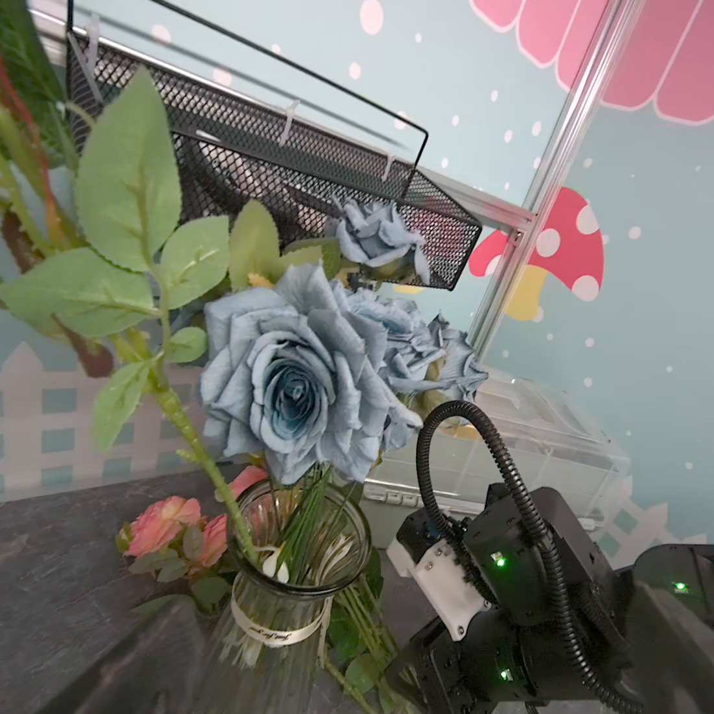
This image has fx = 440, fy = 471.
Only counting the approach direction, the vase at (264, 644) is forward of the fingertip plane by 126 millimeters.
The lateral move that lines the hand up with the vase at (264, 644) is 100 millimeters left.
